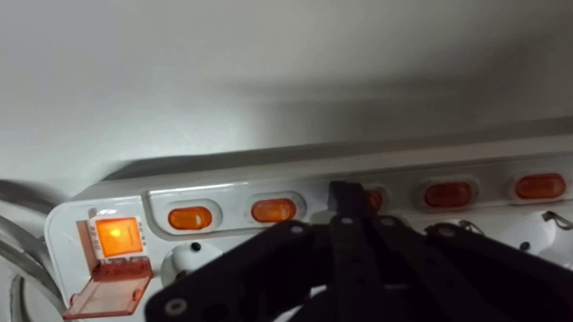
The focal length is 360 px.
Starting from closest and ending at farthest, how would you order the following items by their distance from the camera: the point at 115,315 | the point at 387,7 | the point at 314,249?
the point at 314,249
the point at 115,315
the point at 387,7

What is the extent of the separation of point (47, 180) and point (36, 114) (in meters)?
0.040

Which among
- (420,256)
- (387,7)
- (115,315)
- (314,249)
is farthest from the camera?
(387,7)

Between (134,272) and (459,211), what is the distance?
16.7 centimetres

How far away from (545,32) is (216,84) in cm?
17.5

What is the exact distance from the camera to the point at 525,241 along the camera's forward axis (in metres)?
0.190

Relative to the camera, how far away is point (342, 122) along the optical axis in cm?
20.3

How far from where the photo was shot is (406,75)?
196 mm

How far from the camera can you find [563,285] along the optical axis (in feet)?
0.314

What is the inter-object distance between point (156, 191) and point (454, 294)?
5.58 inches

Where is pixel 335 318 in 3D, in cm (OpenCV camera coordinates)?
(1.1, 3.6, 8.2)

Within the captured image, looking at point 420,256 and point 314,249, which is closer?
point 420,256

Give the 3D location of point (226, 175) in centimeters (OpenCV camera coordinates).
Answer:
(-3.1, 0.8, 18.8)

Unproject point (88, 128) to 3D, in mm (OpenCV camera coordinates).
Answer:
(-114, -19, 207)

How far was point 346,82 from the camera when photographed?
197 millimetres

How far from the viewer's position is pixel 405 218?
17.5cm

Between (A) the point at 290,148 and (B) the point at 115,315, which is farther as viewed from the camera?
(A) the point at 290,148

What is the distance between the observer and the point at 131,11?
0.626 ft

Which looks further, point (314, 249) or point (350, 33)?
point (350, 33)

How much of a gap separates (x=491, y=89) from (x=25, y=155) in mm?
268

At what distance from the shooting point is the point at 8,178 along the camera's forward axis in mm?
215

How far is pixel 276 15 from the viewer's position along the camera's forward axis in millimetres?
190
